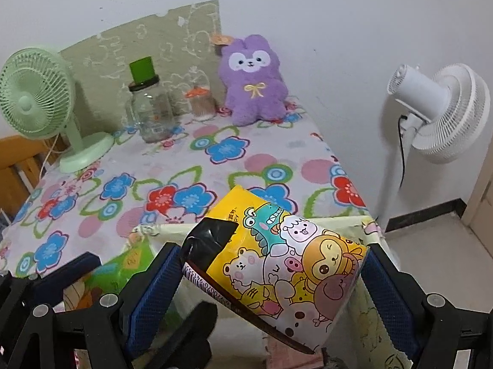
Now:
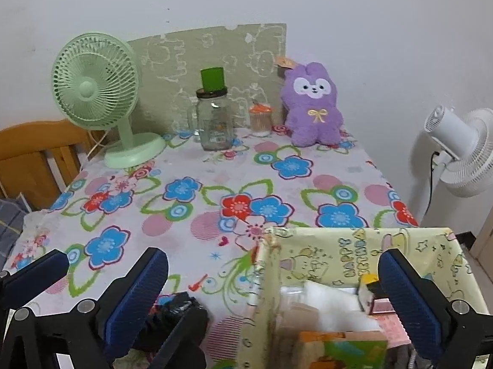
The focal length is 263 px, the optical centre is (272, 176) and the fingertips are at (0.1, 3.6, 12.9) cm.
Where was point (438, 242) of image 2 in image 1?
[354, 235]
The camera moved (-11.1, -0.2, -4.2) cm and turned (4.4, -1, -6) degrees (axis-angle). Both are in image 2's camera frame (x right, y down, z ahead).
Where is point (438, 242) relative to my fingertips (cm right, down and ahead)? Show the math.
Same point in image 1: (354, 235)
Lens distortion: too large to triangulate
Depth ≈ 22.6 cm
Right of the camera ≈ 17.1 cm
Down from the camera ≈ 6.8 cm
Offset = (right, down, depth) - fingertips = (17.1, 6.8, 22.6) - (0.1, 3.6, 12.9) = (17.0, 3.2, 9.7) cm
Between the fingers? no
